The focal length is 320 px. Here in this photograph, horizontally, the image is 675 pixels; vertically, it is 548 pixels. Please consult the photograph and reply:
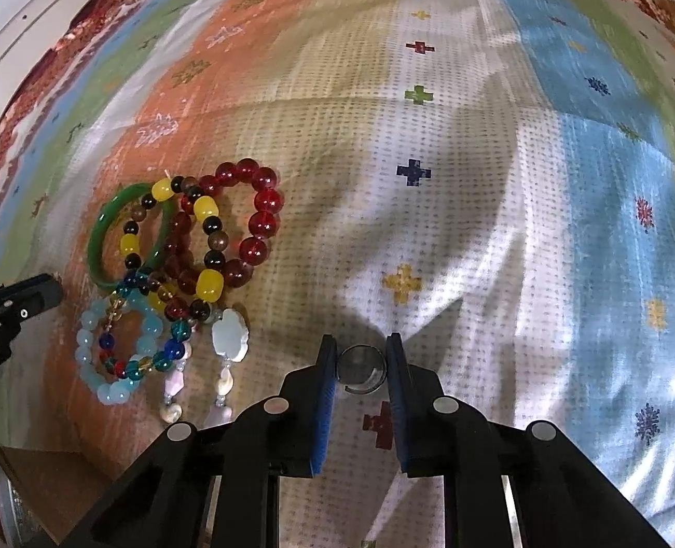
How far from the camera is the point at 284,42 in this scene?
0.670ft

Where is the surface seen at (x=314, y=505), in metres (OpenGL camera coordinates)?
(-0.012, -0.094, -0.105)

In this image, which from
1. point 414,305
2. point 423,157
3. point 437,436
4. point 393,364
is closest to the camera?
point 437,436

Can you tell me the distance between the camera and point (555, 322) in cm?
11.3

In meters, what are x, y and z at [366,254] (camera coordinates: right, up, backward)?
(0.012, 0.008, -0.135)

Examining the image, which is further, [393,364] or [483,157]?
[483,157]

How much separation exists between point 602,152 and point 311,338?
0.624 feet

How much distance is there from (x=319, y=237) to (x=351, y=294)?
0.030 m

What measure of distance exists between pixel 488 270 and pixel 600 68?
0.771 feet

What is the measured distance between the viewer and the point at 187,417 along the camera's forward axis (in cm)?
12.6

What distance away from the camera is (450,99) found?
0.157m

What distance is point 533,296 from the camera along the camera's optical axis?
118 mm

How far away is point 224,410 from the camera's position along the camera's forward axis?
125mm

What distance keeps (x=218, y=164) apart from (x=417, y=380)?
157 millimetres

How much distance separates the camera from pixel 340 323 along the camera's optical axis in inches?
5.06

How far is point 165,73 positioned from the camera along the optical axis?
228 millimetres

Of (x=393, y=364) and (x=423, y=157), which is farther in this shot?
(x=423, y=157)

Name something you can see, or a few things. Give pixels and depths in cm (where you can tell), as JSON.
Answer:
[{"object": "silver ring", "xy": [362, 372]}, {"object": "red bead bracelet", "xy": [264, 211]}, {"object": "white pendant", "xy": [230, 338], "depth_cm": 13.3}]
